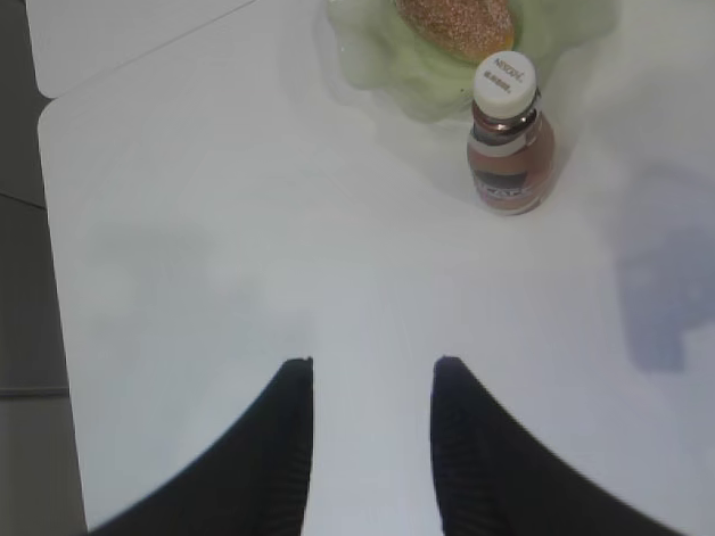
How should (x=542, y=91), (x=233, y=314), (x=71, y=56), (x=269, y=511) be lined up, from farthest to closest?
(x=71, y=56) > (x=233, y=314) > (x=542, y=91) > (x=269, y=511)

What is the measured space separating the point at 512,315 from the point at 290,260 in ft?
0.63

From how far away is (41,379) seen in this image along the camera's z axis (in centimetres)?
92.7

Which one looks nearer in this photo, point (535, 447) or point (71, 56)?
point (535, 447)

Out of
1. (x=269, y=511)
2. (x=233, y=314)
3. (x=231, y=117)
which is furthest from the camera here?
(x=231, y=117)

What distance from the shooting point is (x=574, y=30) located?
16.19 inches

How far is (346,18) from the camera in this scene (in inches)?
18.46

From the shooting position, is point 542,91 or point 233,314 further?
point 233,314

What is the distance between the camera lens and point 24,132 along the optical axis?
3.666ft

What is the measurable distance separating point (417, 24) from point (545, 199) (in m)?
0.17

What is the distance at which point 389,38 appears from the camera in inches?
19.30

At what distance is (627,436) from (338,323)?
0.733 feet

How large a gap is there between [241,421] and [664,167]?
41.1 centimetres

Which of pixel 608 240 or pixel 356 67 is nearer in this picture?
pixel 608 240

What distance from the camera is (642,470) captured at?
14.85 inches

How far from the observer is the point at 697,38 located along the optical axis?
0.42m

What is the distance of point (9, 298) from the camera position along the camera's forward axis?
940 millimetres

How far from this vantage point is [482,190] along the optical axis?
399mm

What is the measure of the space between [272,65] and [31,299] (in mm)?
699

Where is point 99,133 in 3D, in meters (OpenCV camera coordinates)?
(-0.268, -0.140, 0.585)

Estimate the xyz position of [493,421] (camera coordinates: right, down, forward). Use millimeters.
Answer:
(22, 25, 92)

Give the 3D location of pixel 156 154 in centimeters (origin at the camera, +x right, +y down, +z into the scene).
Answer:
(-19.9, -11.3, 55.7)

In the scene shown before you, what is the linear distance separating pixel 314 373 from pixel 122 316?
202mm
